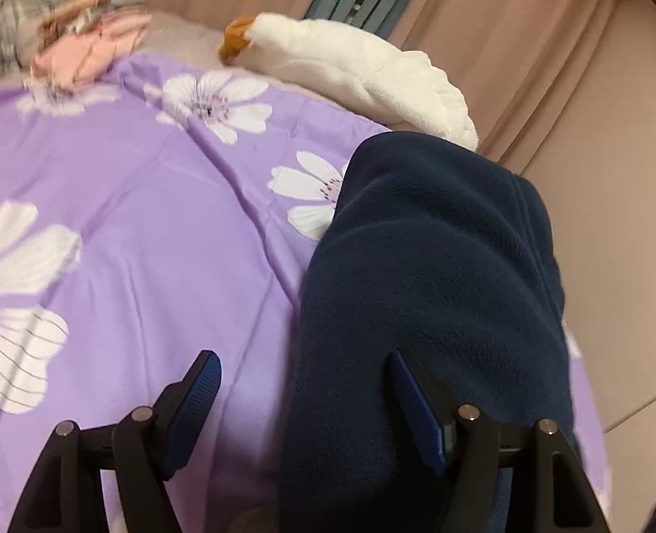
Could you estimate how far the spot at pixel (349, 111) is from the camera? The spot at pixel (349, 111) sits about 49.4 cm away.
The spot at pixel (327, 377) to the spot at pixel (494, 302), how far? It's about 8.1 cm.
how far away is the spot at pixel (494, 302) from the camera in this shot Estimated at 11.7 cm.
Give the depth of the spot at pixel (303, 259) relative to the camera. Depth: 24.0 cm.
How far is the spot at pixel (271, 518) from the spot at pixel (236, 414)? roughly 6.1 cm
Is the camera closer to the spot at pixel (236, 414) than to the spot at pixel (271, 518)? no
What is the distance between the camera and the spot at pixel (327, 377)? Its depth is about 10.9 cm.
